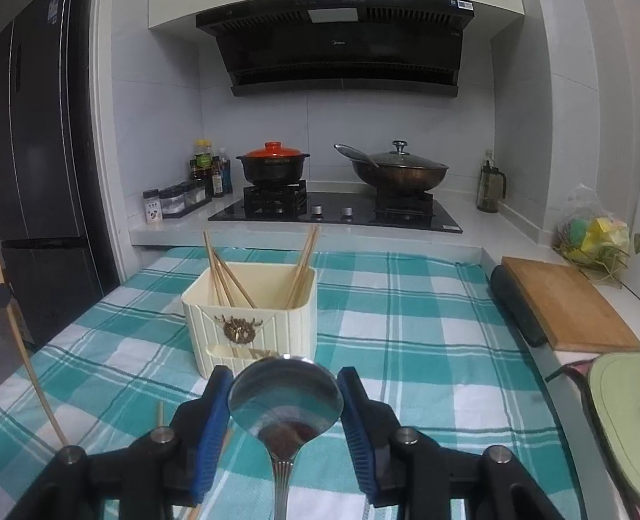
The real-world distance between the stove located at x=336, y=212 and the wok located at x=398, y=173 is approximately 9.2 inches.
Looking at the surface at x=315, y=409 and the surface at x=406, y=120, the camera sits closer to the surface at x=315, y=409.
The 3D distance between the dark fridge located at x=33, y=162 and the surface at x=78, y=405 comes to 41.7 inches.
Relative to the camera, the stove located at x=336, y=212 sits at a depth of 39.5 inches.
